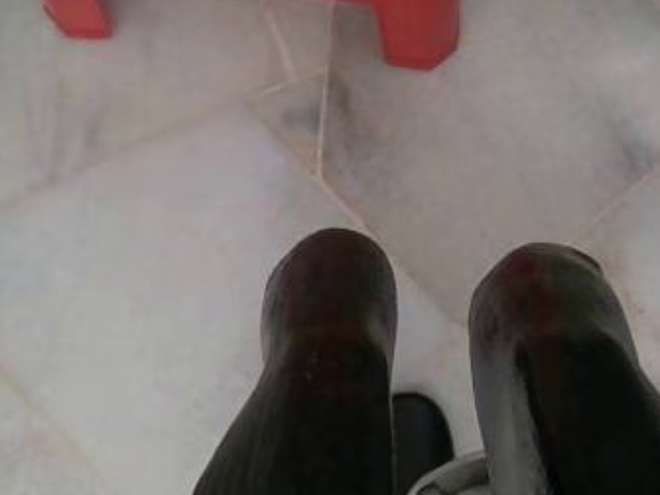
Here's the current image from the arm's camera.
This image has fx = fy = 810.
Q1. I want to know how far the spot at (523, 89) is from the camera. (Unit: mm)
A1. 649 mm

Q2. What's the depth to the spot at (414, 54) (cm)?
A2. 62.5 cm

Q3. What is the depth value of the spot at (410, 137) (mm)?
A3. 649 mm

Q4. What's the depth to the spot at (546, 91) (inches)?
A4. 25.5 in

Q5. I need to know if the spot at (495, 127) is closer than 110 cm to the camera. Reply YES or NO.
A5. YES

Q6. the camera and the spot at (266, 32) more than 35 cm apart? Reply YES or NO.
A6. YES

